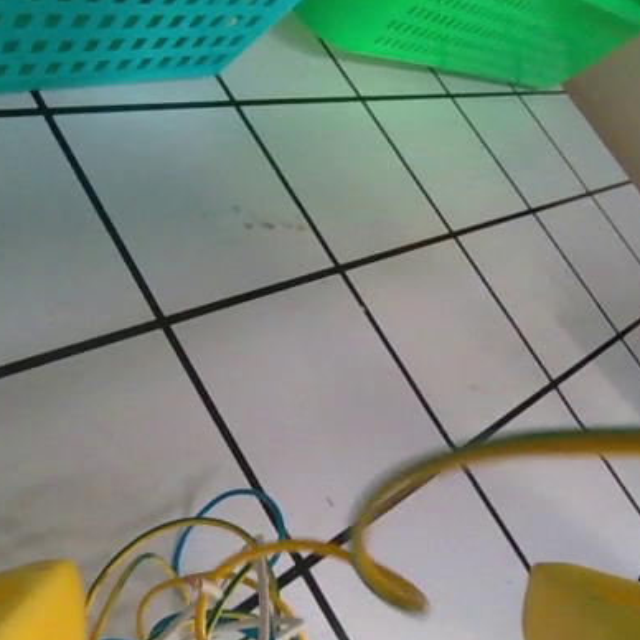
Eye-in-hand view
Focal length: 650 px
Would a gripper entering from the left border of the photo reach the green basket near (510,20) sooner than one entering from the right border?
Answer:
no
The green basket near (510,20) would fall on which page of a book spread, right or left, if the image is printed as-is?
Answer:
right
